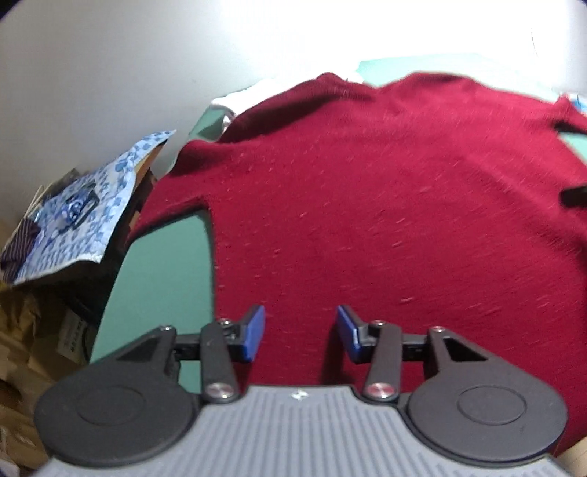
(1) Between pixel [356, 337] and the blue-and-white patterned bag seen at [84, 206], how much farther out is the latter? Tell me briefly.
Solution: Around 37.2cm, I think.
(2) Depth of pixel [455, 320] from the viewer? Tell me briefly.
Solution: That's 14.0cm.
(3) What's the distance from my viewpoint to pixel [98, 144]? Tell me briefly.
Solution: About 67.0cm from the camera.
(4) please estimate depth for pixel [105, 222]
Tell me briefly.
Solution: 39.2cm from the camera.
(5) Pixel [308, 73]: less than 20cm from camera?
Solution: No
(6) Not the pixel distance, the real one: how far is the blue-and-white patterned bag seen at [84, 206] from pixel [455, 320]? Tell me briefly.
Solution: Just about 69.1cm.
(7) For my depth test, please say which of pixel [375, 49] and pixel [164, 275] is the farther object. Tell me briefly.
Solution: The more distant is pixel [375, 49].
